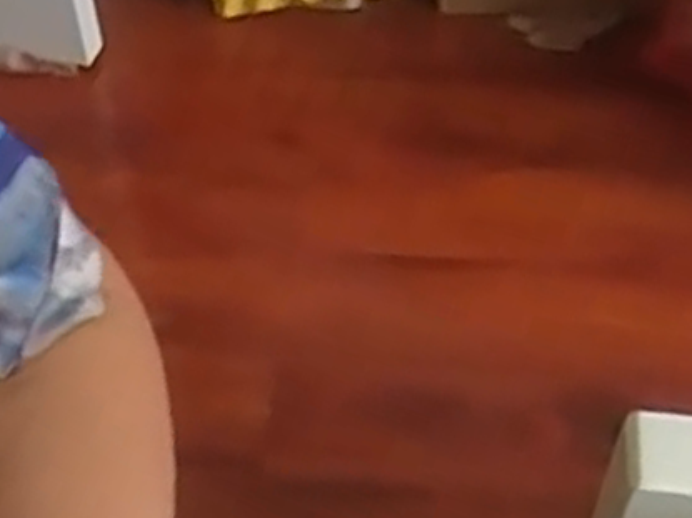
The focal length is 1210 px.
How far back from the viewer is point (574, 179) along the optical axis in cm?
147.0

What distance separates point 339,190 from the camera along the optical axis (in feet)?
4.806

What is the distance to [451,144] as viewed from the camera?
1.515 meters

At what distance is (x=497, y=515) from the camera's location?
1111 millimetres

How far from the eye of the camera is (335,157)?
4.939 ft

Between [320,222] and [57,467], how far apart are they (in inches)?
43.28

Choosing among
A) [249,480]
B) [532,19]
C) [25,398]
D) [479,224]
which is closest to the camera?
[25,398]

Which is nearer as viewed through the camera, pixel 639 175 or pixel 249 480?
pixel 249 480

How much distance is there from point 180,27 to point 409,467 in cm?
77.6

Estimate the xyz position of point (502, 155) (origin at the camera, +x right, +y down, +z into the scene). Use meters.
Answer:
(0.193, -0.128, 1.501)

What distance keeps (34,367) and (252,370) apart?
0.938m

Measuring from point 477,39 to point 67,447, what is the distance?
1.343m

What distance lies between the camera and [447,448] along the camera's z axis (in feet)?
3.813

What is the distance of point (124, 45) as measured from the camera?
1.636m

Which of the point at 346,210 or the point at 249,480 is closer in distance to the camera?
the point at 249,480

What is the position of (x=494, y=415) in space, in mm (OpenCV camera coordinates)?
(146, 154, 1210)

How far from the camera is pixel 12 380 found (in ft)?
1.160

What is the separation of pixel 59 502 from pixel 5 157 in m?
0.105

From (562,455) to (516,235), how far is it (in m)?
0.313

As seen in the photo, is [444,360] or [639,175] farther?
[639,175]

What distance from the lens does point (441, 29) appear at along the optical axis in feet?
5.332

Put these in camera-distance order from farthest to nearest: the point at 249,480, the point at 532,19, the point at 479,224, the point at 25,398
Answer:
the point at 532,19
the point at 479,224
the point at 249,480
the point at 25,398

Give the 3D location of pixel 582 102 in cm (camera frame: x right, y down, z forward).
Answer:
(29.8, -19.9, 154.0)
